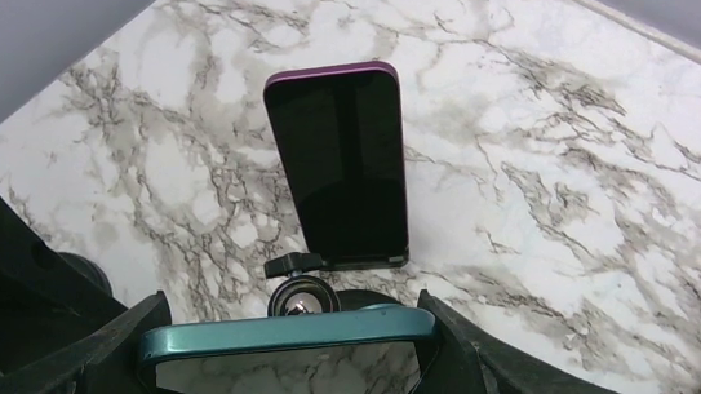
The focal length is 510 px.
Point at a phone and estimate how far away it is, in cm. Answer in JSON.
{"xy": [335, 116], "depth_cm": 27.2}
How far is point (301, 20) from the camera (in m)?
0.49
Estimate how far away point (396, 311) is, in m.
0.11
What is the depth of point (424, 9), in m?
0.47
